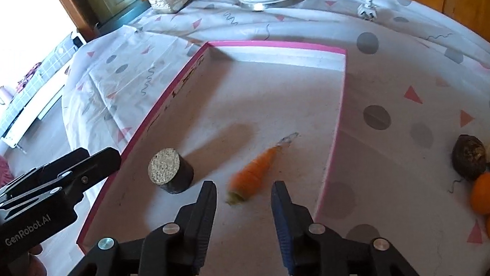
**Range to the carrot (millimeters)? Leave out the unit.**
172

**Given the pink-rimmed tray and the dark cylinder, return the one farther from the camera.**
pink-rimmed tray

**How wide is the dark cylinder, for grasping purposes (millimeters)? Leave out the unit.**
42

